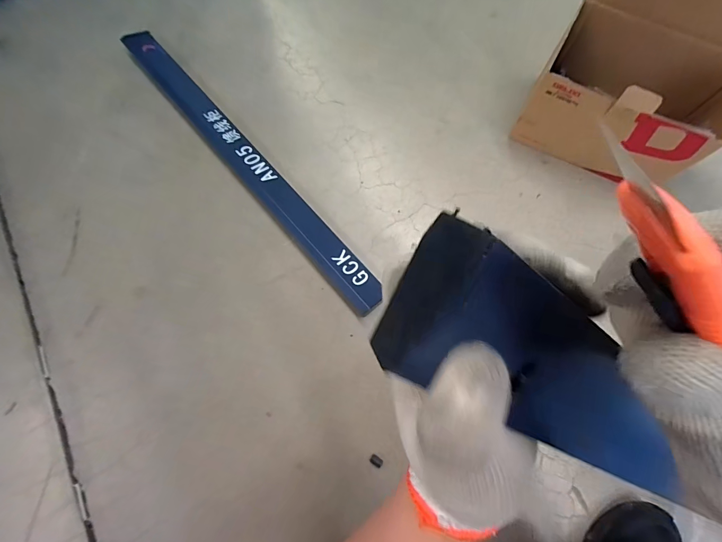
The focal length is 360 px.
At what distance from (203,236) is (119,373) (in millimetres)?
277

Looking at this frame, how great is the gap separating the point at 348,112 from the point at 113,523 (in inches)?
32.72

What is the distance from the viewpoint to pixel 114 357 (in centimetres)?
62.5

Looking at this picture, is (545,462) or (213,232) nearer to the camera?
(545,462)

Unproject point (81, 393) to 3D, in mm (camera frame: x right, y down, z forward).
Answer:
(-482, 211, 613)

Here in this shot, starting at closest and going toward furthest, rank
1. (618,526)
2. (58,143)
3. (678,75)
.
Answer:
(618,526), (678,75), (58,143)

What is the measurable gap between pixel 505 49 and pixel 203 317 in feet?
2.828

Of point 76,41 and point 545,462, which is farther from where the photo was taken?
point 76,41

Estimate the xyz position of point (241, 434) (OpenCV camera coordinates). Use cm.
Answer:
(-19.8, 27.0, 59.0)

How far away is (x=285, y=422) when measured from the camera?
0.599m

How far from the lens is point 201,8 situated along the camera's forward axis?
0.836 meters

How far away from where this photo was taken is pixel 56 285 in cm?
67.3

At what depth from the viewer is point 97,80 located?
0.768 m

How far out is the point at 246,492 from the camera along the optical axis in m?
0.569

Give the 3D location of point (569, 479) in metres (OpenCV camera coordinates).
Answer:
(0.322, 0.322, 0.549)

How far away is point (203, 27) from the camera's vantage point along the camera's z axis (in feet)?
2.695

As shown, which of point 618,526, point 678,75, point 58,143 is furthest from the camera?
point 58,143

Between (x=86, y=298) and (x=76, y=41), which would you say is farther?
(x=76, y=41)

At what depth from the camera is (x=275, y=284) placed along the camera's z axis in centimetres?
64.6

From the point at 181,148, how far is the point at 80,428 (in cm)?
53.4

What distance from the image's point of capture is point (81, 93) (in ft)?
2.534

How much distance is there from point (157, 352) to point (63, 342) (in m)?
0.168

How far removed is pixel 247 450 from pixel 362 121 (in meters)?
0.644
